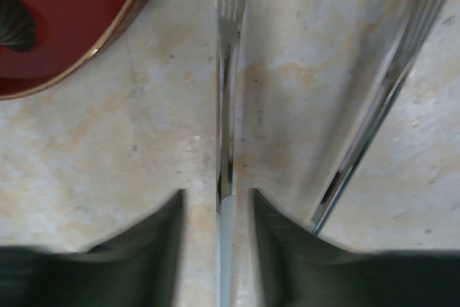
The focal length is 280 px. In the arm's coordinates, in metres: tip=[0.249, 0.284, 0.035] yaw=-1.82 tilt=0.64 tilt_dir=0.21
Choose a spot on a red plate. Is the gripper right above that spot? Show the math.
Red plate: at (78, 25)
Spot straight below the gripper: (230, 180)
Error right in the picture ≈ -0.089 m
Error up in the picture ≈ 0.088 m
Picture right, in the arm's axes = (cos(yaw), sin(yaw)) = (cos(-1.82), sin(-1.82)) = (-0.247, -0.969)
Picture up, in the arm's axes = (-sin(yaw), cos(yaw)) = (0.969, -0.247)
Move = error right × picture right + error up × picture up = -0.089 × (-0.247, -0.969) + 0.088 × (0.969, -0.247) = (0.107, 0.065) m
Target = tip + move = (0.249, 0.284) + (0.107, 0.065) = (0.356, 0.349) m
Length of the move = √(0.107² + 0.065²) = 0.125 m
Lined up (within 0.02 m)? 0.125 ≥ 0.02, so no
